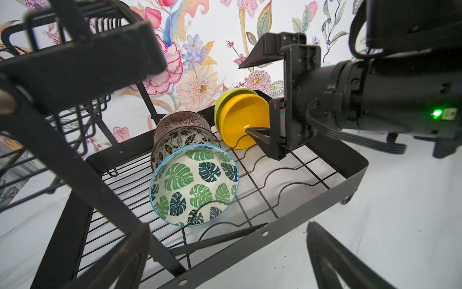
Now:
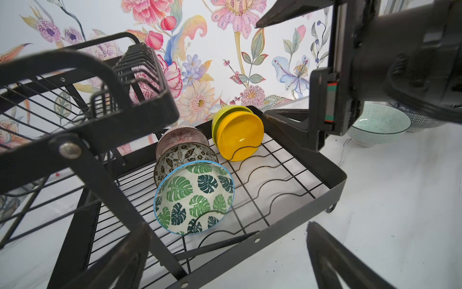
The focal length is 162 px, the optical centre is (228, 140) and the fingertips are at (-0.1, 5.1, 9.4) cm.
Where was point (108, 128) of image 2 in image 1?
[58, 70]
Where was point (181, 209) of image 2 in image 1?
[181, 199]
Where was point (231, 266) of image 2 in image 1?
[235, 262]
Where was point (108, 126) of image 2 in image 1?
[57, 68]
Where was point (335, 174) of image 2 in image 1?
[352, 162]
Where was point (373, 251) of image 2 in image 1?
[397, 247]
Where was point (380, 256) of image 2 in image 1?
[404, 253]
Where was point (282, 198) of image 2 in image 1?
[292, 188]
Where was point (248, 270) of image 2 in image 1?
[255, 266]
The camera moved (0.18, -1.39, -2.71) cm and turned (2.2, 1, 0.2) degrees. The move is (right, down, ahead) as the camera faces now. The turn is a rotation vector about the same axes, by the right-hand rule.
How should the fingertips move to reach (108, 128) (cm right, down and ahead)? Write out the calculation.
Match in image 1: (58, 70)
Lens distortion: small
Without the rotation = (58, 70) rotated by (-2.2, -1, -0.2) degrees = (54, 77)
Disparity in x = 54 - 108 = -54 px
Pixels from centre = 54 - 228 = -174 px
Depth = (focal length * move right - pixels from centre * move ahead) / disparity = (162 * 0.18 - (-174) * (-2.71)) / (-54) = (29.16 - 471.54) / (-54) = -442.38 / (-54) = 8.2 cm
Right of the camera = (x - centre x) * depth / focal length = (108 - 228) * 8.2 / 162 = -6.1 cm
Down from the camera = (y - centre y) * depth / focal length = (128 - 140) * 8.2 / 162 = -0.6 cm
Offset = (right, down, depth) - fingertips = (-6.1, -0.6, 8.2) - (-0.1, 5.1, 9.4) = (-6.0, -5.7, -1.2) cm
Between the fingers? no
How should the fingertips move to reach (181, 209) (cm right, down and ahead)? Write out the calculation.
Match in image 1: (181, 199)
Lens distortion: small
Without the rotation = (181, 199) rotated by (-2.2, -1, -0.2) degrees = (177, 207)
Disparity in x = 177 - 181 = -4 px, too small to triangulate
Estimated depth ≈ 28.1 cm
Right of the camera ≈ -8.2 cm
Down from the camera ≈ 11.2 cm
Offset = (right, down, depth) - fingertips = (-8.2, 11.2, 28.1) - (-0.1, 5.1, 9.4) = (-8.1, 6.1, 18.7) cm
Between the fingers? no
